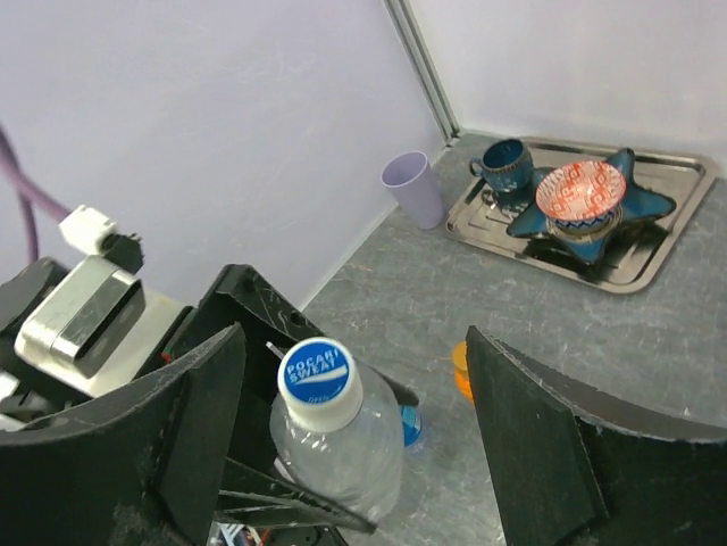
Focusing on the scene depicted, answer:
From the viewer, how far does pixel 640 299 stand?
0.566 metres

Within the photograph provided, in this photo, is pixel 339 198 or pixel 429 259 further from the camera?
pixel 339 198

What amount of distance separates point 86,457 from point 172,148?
2.315ft

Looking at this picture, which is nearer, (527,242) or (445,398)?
(445,398)

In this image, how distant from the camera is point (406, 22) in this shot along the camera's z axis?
0.829 meters

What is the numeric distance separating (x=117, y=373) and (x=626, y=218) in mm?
639

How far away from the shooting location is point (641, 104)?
2.129 feet

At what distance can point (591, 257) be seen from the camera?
593 mm

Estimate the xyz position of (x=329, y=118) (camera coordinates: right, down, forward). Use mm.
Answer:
(-59, -290, 832)

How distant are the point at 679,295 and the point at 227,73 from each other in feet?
2.333

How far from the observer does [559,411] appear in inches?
3.16

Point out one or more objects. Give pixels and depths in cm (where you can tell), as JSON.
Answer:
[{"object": "metal tray", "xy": [670, 182], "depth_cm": 64.0}, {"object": "lilac cup", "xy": [415, 188], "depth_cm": 74.6}, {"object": "blue-capped bottle", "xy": [409, 427]}]

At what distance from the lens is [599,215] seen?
595mm

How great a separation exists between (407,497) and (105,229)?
50.0cm

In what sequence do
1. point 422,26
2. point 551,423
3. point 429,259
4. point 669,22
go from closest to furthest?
1. point 551,423
2. point 669,22
3. point 429,259
4. point 422,26

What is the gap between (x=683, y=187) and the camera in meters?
0.627

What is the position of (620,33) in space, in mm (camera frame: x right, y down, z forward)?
(350, -324, 592)

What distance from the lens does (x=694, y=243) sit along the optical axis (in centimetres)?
57.4
